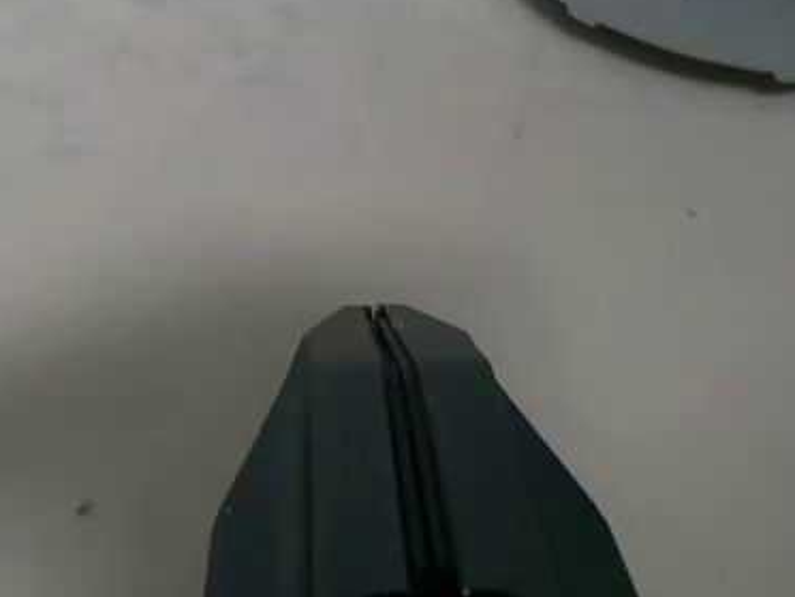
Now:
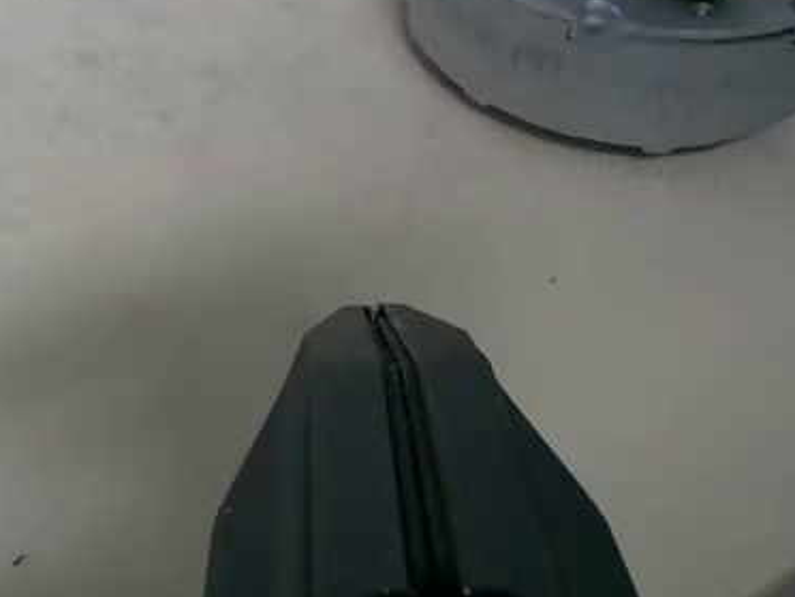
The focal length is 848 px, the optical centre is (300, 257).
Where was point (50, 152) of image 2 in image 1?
[83, 75]
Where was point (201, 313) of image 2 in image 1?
[263, 235]
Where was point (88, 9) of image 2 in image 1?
out of view
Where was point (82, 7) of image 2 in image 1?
out of view
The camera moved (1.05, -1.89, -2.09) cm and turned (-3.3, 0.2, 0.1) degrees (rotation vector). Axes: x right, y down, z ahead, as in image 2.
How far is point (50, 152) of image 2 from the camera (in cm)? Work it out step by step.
Match in image 1: (83, 75)
Lens distortion: small
Without the rotation = (83, 75) rotated by (3.3, -0.2, -0.1) degrees = (76, 23)
Parallax in y = 23 - 152 = -129 px
Pixels from centre = 23 - 257 = -234 px
Depth = (focal length * move down - pixels from centre * move ahead) / parallax = (848 * (-1.89) - (-234) * (-2.09)) / (-129) = (-1602.72 - 489.06) / (-129) = -2091.78 / (-129) = 16.2 cm
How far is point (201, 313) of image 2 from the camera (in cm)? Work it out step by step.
Match in image 1: (263, 235)
Lens distortion: small
Without the rotation = (263, 235) rotated by (3.3, -0.2, -0.1) degrees = (260, 186)
Parallax in y = 186 - 313 = -127 px
Pixels from centre = 186 - 257 = -71 px
Depth = (focal length * move down - pixels from centre * move ahead) / parallax = (848 * (-1.89) - (-71) * (-2.09)) / (-127) = (-1602.72 - 148.39) / (-127) = -1751.11 / (-127) = 13.8 cm
